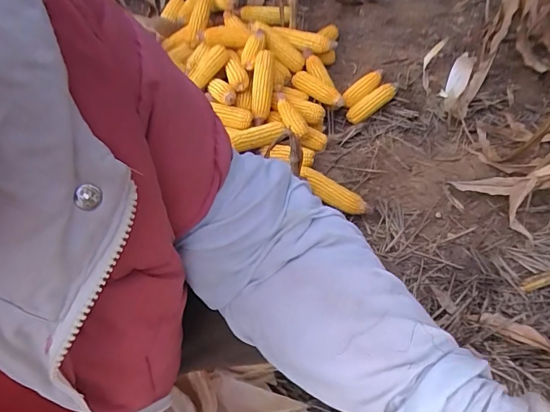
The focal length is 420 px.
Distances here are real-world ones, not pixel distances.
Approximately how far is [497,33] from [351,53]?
0.427 meters

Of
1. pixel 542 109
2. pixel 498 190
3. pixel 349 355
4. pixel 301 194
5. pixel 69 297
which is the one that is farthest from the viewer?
pixel 542 109

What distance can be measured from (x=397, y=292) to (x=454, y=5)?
153.2cm

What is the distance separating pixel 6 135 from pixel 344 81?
1178 mm

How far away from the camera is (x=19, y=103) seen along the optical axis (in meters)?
0.159

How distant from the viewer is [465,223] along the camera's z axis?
3.396 feet

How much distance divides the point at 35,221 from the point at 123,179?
4.3cm

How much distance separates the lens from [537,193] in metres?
1.017

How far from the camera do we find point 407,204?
1.073 metres

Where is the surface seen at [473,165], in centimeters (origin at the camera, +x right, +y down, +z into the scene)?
(52.1, -10.5, 109.6)

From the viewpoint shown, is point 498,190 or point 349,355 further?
point 498,190

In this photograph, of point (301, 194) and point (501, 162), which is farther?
point (501, 162)

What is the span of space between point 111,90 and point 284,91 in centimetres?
100.5

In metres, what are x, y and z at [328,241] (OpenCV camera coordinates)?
(0.045, 0.030, 0.354)

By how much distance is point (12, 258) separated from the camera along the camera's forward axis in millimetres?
172

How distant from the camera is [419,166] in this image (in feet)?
3.601

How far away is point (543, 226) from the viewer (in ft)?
3.317

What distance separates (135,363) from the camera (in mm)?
275

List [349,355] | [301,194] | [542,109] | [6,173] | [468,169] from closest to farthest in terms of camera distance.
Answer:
[6,173], [349,355], [301,194], [468,169], [542,109]

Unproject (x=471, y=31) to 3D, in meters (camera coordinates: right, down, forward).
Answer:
(0.626, -0.555, 1.331)

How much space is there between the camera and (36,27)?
0.163 metres

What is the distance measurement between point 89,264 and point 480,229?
1002 millimetres

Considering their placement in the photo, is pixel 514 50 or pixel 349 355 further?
pixel 514 50
